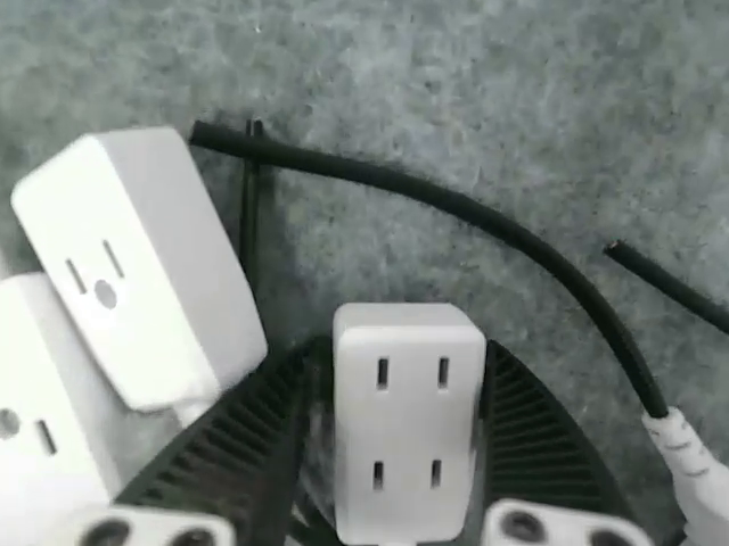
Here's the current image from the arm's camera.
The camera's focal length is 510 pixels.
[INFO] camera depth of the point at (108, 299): 95mm.
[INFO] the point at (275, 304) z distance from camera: 121mm.
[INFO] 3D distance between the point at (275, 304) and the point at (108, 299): 36mm.
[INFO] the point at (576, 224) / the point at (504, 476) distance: 71mm.
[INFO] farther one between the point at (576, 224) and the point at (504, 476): The point at (576, 224).
